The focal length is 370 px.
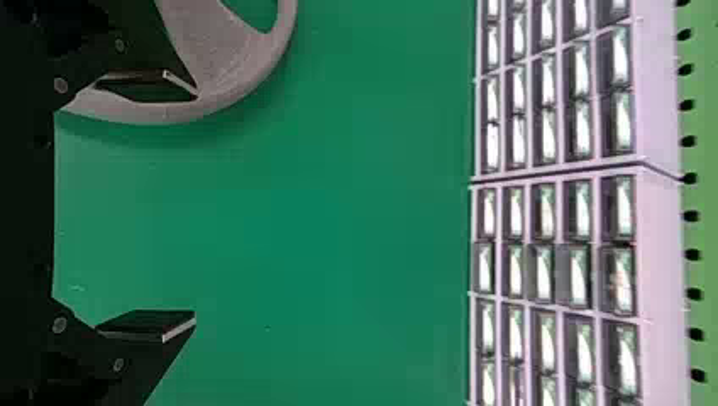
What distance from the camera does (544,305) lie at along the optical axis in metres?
0.455

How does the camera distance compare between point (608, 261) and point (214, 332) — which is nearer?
point (214, 332)

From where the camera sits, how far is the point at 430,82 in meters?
0.531

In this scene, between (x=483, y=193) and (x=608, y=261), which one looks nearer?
(x=608, y=261)

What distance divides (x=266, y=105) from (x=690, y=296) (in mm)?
577

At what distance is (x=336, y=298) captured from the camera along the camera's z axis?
0.420m

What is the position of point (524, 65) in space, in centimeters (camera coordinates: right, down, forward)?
(23.2, -20.1, 51.6)

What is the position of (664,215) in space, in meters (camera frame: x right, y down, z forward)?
(0.366, 0.011, 0.435)

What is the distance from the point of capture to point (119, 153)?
316 millimetres

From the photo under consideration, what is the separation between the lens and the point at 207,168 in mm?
353

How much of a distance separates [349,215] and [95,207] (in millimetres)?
249

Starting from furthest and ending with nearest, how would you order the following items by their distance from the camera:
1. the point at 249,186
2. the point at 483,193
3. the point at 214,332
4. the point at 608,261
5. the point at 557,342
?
1. the point at 483,193
2. the point at 557,342
3. the point at 608,261
4. the point at 249,186
5. the point at 214,332

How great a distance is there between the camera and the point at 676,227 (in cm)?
45.9

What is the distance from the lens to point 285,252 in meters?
0.390

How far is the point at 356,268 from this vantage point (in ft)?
1.436

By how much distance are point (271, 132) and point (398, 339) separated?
29.8 cm

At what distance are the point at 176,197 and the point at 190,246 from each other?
4.7cm

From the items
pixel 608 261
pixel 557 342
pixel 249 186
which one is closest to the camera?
pixel 249 186

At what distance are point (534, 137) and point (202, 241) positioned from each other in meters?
0.430

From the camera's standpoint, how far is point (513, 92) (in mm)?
524

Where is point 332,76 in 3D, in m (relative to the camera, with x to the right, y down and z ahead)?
(-0.034, -0.157, 0.441)

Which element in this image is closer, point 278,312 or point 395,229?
point 278,312

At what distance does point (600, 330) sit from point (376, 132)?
34.6cm
